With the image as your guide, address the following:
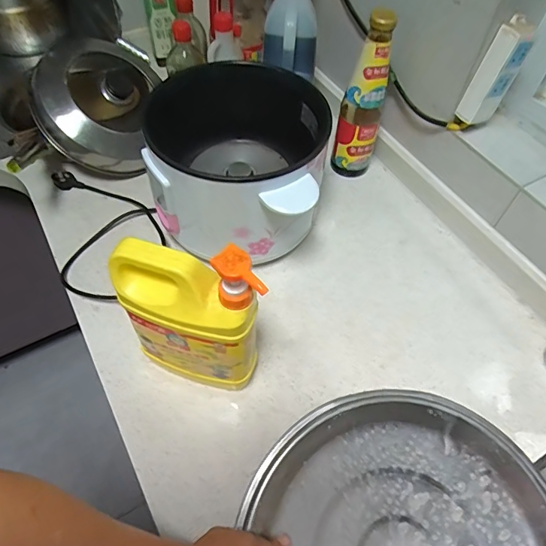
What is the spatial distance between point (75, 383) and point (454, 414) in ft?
3.982

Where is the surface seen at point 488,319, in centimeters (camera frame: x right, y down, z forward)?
(32.0, 6.9, 64.7)

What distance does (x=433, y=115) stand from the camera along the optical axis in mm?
684

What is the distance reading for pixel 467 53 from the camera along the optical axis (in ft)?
1.972

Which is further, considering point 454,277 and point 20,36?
point 20,36

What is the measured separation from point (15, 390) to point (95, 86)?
0.998m

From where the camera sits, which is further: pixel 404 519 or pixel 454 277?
pixel 454 277

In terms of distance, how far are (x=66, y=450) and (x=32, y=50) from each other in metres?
1.165

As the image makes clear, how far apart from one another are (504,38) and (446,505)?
56.8cm

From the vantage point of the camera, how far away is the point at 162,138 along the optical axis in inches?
24.80

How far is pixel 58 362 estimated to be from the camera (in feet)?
4.705

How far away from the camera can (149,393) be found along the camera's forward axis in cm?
55.1

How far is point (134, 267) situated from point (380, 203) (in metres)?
0.501

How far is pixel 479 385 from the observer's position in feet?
1.902

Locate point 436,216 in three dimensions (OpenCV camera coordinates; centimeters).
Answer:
(28.3, -9.7, 75.5)

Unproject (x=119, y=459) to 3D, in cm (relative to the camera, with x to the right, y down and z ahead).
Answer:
(-43.5, 52.6, 123.2)

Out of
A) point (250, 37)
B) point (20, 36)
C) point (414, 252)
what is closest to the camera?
point (414, 252)

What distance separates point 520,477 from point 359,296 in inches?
11.53

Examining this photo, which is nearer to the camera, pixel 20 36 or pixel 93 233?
pixel 93 233

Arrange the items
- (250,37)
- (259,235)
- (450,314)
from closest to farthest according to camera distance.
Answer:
1. (259,235)
2. (450,314)
3. (250,37)

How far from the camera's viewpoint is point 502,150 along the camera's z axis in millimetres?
651

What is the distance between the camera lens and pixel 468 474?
0.470 metres

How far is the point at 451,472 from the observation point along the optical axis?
1.548 ft
